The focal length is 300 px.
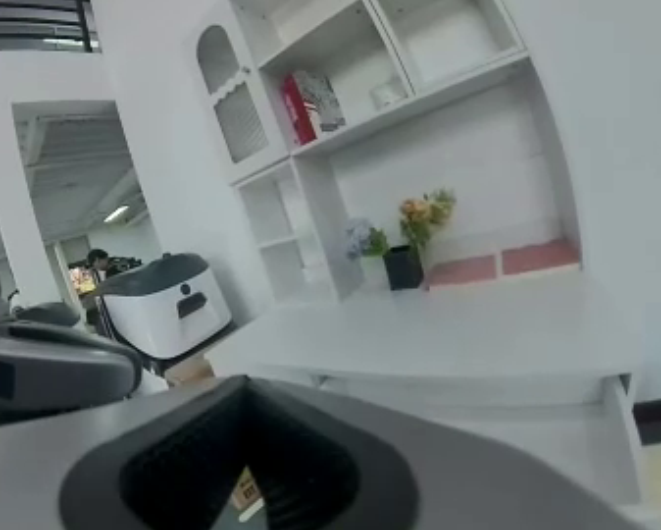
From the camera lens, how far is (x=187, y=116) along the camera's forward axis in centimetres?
133.3

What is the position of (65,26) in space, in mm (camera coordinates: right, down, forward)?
(-2080, -2005, 1346)

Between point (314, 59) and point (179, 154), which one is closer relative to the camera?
point (314, 59)

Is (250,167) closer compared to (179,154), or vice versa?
(250,167)

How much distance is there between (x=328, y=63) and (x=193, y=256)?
1052 millimetres

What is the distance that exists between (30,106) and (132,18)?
0.921 metres

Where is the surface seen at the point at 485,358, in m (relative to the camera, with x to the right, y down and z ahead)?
(0.280, 0.166, 0.518)

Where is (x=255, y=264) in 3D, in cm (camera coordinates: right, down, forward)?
(-37.2, -0.2, 145.3)

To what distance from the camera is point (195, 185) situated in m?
1.484

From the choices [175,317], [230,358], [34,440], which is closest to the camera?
[34,440]

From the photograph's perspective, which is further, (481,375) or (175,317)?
(175,317)

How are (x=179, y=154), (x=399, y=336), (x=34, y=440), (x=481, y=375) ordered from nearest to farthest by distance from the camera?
(x=34, y=440) < (x=481, y=375) < (x=399, y=336) < (x=179, y=154)

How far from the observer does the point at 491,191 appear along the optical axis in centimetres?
90.3

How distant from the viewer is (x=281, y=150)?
2.929 ft

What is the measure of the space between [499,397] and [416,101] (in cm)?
68.8

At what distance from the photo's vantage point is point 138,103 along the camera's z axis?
1.493 meters

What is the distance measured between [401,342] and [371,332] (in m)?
0.100

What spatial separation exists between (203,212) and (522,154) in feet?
4.852

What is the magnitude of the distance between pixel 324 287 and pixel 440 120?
738 millimetres

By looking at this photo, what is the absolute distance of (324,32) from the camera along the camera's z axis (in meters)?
0.756

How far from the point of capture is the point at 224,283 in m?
1.632

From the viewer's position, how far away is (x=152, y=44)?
1260 mm

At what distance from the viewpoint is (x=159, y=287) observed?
111.4 centimetres
